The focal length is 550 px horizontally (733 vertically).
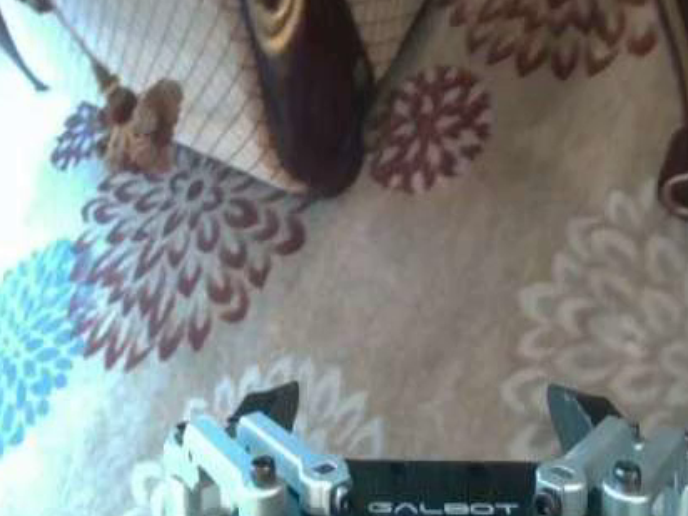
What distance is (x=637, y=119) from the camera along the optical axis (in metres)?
0.690

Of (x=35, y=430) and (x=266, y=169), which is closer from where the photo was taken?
(x=266, y=169)

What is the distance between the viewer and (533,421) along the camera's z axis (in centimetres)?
57.0

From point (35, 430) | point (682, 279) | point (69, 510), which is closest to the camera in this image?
point (682, 279)

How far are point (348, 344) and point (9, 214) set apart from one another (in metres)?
0.950

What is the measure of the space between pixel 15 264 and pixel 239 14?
2.575 ft

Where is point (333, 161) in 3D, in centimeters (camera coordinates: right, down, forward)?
(-1.4, -10.6, 79.4)

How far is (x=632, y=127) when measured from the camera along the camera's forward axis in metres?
0.688

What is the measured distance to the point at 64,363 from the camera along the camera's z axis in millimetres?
960

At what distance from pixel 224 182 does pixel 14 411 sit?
439 mm

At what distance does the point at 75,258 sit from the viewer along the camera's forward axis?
3.591 feet

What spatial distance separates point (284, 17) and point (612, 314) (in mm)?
462

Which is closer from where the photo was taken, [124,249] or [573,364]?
[573,364]

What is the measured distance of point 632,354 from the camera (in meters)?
0.555

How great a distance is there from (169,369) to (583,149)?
64.4 cm

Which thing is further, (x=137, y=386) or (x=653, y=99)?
(x=137, y=386)

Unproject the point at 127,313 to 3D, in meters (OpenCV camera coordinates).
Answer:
(-0.358, 0.068, 0.950)

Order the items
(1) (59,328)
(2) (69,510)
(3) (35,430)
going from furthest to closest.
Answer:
(1) (59,328) > (3) (35,430) > (2) (69,510)

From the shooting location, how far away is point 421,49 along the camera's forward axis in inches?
37.35

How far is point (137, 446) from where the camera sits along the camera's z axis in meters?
0.805

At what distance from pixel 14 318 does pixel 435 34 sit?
34.56 inches

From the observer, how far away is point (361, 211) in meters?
0.827

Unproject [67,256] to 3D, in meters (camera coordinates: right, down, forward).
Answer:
(-0.530, -0.004, 1.105)
